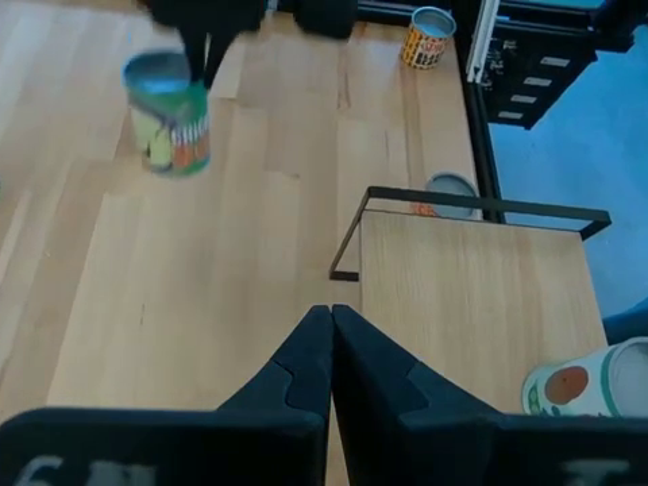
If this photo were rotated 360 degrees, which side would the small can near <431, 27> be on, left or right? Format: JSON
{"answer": "right"}
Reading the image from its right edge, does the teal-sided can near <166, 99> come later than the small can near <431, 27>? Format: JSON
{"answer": "yes"}
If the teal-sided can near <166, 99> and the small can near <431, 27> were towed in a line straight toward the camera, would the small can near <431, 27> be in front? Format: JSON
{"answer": "no"}
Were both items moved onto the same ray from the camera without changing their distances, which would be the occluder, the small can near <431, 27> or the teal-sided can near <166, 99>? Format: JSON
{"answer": "the teal-sided can"}
